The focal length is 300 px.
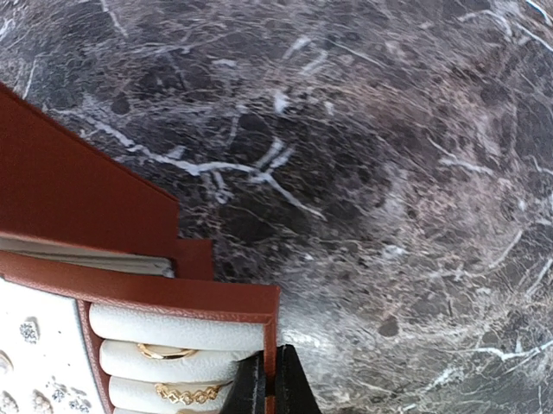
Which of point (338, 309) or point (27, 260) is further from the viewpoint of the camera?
point (338, 309)

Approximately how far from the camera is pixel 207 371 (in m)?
0.081

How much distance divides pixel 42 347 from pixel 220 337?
0.238 ft

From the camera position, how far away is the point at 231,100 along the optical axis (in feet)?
0.594

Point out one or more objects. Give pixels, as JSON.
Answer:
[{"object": "gold-coloured ring", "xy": [168, 351]}, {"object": "chain-pattern ring", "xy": [191, 394]}]

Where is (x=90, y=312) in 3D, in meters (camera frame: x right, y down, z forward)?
(-0.057, 0.033, 0.078)

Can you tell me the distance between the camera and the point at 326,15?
17.1 centimetres

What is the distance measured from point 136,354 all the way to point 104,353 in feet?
0.042

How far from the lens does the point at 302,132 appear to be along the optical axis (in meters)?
0.179

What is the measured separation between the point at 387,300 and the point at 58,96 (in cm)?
29.8

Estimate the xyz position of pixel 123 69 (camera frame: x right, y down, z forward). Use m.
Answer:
(-0.107, -0.102, 0.185)

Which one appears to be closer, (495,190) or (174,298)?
(174,298)

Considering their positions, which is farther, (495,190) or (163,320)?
(495,190)

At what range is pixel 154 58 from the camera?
0.182 metres

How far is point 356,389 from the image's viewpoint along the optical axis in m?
0.190

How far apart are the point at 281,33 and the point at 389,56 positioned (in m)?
0.074

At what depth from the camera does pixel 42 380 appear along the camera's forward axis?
82mm

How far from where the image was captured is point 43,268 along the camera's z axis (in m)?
0.084
